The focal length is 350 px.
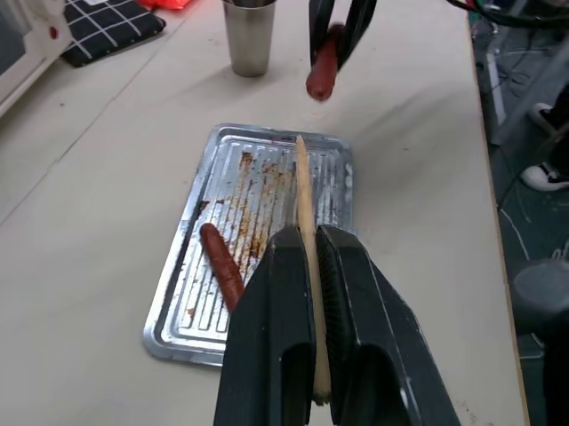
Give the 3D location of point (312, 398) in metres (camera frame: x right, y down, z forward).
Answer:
(0.007, 0.036, 0.068)

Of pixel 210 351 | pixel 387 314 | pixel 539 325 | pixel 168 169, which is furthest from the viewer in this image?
pixel 539 325

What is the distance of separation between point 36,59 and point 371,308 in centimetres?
43.8

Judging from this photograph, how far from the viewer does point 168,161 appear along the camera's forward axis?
1.077 ft

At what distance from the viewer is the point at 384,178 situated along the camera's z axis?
0.330 metres

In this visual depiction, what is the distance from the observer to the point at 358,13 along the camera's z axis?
0.621 ft

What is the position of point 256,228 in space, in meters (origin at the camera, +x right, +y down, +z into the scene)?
(-0.018, 0.011, 0.284)

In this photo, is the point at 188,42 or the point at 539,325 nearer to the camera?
the point at 539,325

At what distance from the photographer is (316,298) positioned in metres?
0.077

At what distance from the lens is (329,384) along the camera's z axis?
0.068m

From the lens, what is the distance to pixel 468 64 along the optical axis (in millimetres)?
474

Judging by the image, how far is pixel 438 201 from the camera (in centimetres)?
31.6

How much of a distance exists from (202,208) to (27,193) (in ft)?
0.507

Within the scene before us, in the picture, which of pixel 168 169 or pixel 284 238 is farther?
pixel 168 169

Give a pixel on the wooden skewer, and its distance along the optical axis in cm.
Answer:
(303, 214), 10.3 cm

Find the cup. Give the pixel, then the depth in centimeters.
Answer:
(248, 35), 37.6 centimeters

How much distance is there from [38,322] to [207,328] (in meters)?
0.115

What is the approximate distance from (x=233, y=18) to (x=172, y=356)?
33.3cm

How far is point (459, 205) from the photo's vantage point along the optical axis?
31.5 cm
